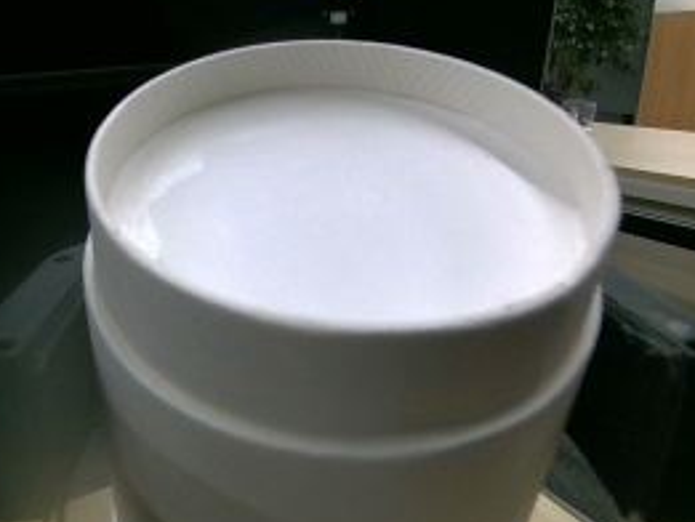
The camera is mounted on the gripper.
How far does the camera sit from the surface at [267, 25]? 4.3 ft
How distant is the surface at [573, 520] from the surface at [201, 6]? 3.8 ft
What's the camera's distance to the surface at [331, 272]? 0.2 ft
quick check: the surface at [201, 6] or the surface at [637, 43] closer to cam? the surface at [201, 6]
